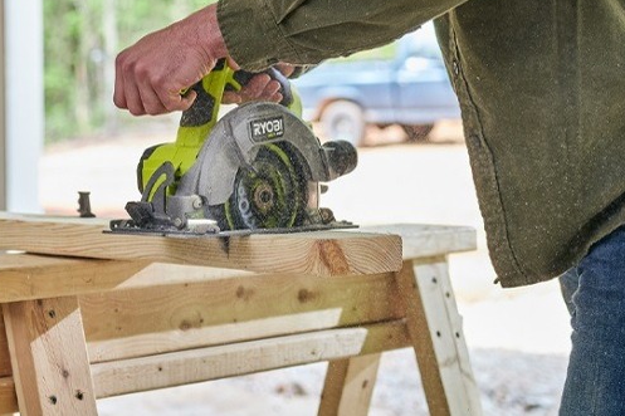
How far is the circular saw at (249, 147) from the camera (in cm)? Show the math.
Endpoints: (110, 226), (353, 226)
Physical span ≈ 35.7 cm
Apparent span = 353 - 110 = 243 px
Focal length ≈ 1220 px
Depth = focal length * physical span / apparent span = 1220 * 35.7 / 243 = 179.2 cm
